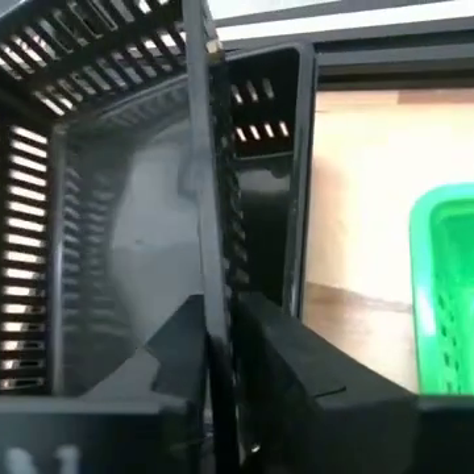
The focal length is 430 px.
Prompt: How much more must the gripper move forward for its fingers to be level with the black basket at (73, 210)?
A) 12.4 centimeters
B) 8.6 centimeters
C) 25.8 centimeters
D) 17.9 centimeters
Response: B

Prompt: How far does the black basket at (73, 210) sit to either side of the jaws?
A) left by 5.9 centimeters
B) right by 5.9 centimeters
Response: A

